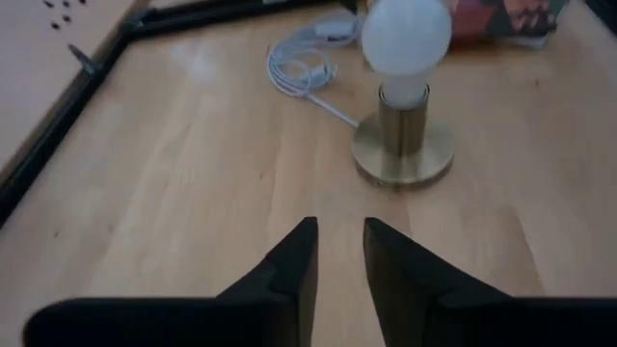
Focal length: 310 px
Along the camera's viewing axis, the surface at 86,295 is twenty-nine centimetres out.
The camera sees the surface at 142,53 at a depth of fifty-six centimetres.
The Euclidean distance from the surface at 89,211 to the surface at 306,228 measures thirty-seven centimetres.
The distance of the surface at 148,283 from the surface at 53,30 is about seventy-three centimetres.
